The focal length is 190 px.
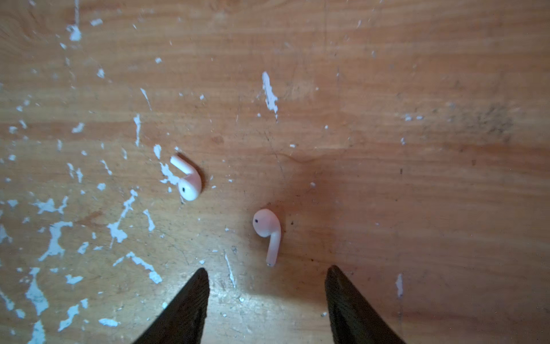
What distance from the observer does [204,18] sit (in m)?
0.148

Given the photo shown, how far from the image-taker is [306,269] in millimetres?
122

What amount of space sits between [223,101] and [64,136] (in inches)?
5.33

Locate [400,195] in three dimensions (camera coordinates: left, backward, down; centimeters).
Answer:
(-8.2, -11.9, 1.7)

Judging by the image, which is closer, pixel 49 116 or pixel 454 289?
pixel 454 289

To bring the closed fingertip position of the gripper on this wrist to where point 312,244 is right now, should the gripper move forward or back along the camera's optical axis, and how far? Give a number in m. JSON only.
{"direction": "forward", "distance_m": 0.029}

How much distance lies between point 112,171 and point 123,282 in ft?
0.251

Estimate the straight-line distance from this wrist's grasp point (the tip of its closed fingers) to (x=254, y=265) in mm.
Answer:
35

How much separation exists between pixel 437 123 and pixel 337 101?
6.3cm

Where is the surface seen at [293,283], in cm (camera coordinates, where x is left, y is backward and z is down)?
(-1.6, -12.3, 7.0)

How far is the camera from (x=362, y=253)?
11.9cm

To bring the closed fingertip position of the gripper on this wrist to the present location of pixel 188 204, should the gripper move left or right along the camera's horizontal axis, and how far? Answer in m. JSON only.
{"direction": "left", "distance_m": 0.056}

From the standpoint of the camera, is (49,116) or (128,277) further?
(49,116)

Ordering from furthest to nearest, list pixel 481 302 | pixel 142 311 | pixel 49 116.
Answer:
pixel 49 116
pixel 142 311
pixel 481 302

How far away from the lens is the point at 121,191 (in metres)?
0.144

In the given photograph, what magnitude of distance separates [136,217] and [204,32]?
13.9cm

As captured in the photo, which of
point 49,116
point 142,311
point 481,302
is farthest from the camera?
point 49,116

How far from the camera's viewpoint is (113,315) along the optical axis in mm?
136

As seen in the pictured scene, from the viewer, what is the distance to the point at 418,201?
11.8 centimetres

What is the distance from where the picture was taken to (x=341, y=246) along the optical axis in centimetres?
12.1

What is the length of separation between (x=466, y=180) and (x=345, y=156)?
7.1 centimetres

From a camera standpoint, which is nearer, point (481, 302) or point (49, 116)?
point (481, 302)

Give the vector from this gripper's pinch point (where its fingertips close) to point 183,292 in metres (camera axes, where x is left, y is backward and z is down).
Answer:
(0.032, 0.019, -0.004)

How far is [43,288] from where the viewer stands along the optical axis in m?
0.146

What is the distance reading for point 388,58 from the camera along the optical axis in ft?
0.419

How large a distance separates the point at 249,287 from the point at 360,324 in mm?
81

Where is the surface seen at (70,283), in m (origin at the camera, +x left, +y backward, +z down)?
(0.147, -0.143, 0.082)
